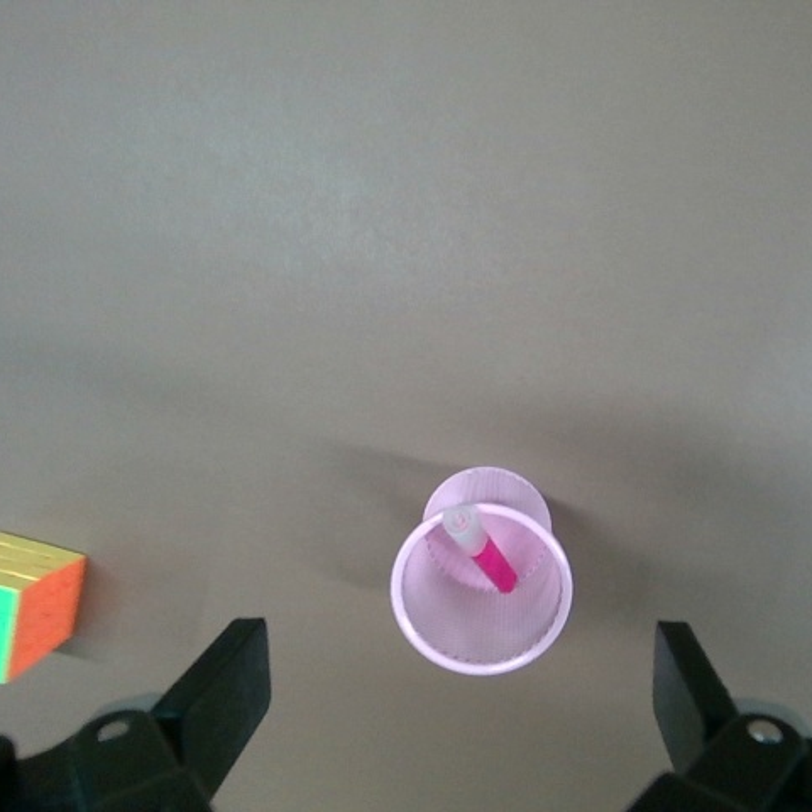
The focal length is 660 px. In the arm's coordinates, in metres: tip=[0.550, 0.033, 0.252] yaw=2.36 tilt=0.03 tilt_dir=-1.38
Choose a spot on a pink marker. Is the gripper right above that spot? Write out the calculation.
Pink marker: pixel (459, 520)
Where the gripper would land: (497, 489)
Gap right in the picture ≈ -0.016 m
Gap up in the picture ≈ -0.001 m
Picture right, in the arm's axes = (cos(yaw), sin(yaw)) = (cos(2.36), sin(2.36)) = (-0.710, 0.704)
Picture up, in the arm's axes = (-sin(yaw), cos(yaw)) = (-0.704, -0.710)
Move = gap right · picture right + gap up · picture up = -0.016 · (-0.710, 0.704) + (-0.001) · (-0.704, -0.710) = (0.012, -0.011) m
Target = tip + move = (0.550, 0.033) + (0.012, -0.011) = (0.562, 0.022) m
Length of the move = √(0.012² + (-0.011)²) = 0.016 m
Lined up (within 0.02 m)? 0.016 < 0.02, so yes
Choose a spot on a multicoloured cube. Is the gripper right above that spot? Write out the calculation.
Multicoloured cube: pixel (19, 584)
Where the gripper would land: (497, 489)
Gap right in the picture ≈ -0.278 m
Gap up in the picture ≈ -0.046 m
Picture right, in the arm's axes = (cos(yaw), sin(yaw)) = (cos(2.36), sin(2.36)) = (-0.710, 0.704)
Picture up, in the arm's axes = (-sin(yaw), cos(yaw)) = (-0.704, -0.710)
Move = gap right · picture right + gap up · picture up = -0.278 · (-0.710, 0.704) + (-0.046) · (-0.704, -0.710) = (0.230, -0.163) m
Target = tip + move = (0.550, 0.033) + (0.230, -0.163) = (0.780, -0.130) m
Length of the move = √(0.230² + (-0.163)²) = 0.282 m
Lined up (within 0.02 m)? 0.282 ≥ 0.02, so no
